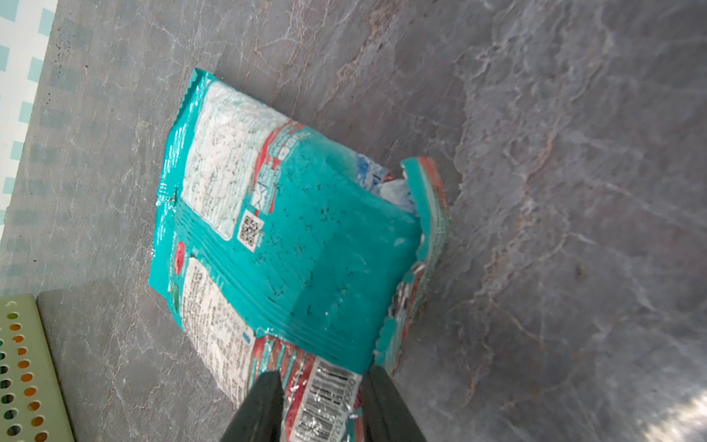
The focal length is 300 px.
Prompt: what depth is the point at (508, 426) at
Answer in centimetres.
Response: 9.9 cm

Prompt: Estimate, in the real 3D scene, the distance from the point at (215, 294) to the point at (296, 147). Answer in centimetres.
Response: 6.9 cm

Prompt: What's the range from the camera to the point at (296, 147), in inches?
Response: 4.3 in

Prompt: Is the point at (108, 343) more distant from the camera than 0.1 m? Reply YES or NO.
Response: YES

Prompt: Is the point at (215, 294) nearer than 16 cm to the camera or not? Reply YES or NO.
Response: YES

